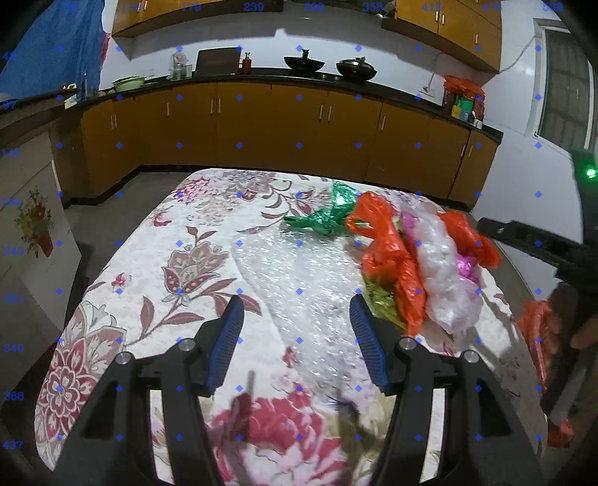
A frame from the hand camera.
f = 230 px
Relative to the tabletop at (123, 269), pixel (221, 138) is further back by 125.3cm.
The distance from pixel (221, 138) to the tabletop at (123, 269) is 152.0cm.
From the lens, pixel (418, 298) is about 18.4cm away.
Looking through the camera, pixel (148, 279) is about 20.6cm away.
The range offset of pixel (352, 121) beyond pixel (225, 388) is 122.6cm.
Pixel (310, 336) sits 18.5cm from the camera.
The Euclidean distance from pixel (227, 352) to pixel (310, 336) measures 11.4cm.
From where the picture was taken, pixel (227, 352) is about 8.4cm away.
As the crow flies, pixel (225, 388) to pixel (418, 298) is 17.8cm.
